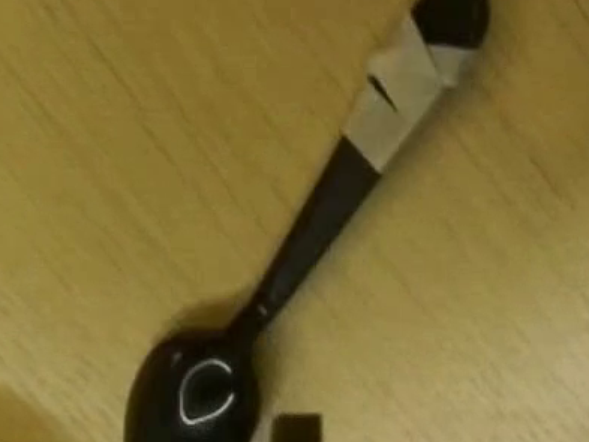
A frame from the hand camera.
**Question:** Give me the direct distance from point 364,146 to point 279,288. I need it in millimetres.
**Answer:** About 41 mm, straight-line.

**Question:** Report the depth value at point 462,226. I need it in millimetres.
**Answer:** Approximately 260 mm.

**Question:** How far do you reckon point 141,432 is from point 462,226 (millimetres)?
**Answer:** That's roughly 95 mm.

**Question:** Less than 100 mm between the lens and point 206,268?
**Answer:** No

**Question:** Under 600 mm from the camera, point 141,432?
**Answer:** Yes

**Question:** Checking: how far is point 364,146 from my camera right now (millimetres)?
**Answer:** That's 258 mm.

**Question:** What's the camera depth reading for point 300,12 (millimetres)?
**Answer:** It's 255 mm away.

